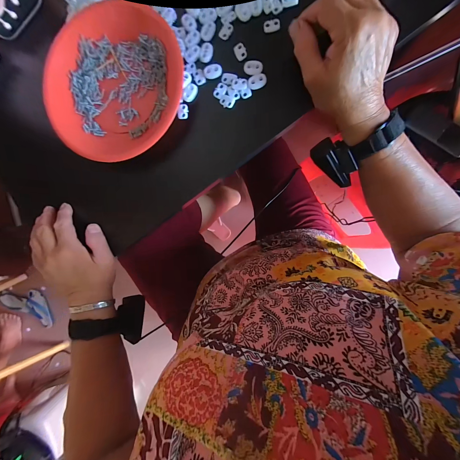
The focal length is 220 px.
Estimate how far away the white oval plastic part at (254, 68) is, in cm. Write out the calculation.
Edge pixels: (243, 67), (263, 67)
Physical size ~ 2.4 cm
Size in pixels = 263 - 243 = 20 px
Distance = focal length * physical size / size in pixels = 220 * 2.4 / 20 = 26.4 cm
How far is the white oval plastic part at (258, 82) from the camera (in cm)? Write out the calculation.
Edge pixels: (247, 81), (266, 81)
Physical size ~ 2.3 cm
Size in pixels = 266 - 247 = 19 px
Distance = focal length * physical size / size in pixels = 220 * 2.3 / 19 = 26.6 cm
